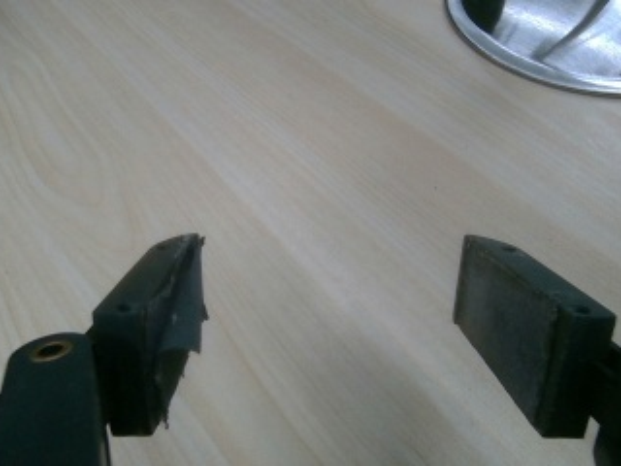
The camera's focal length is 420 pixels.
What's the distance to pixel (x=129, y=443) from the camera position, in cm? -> 12.3
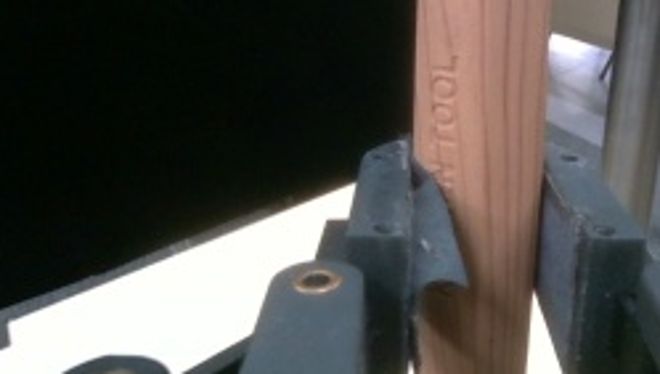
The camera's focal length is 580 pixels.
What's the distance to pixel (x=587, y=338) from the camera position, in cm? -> 7.5
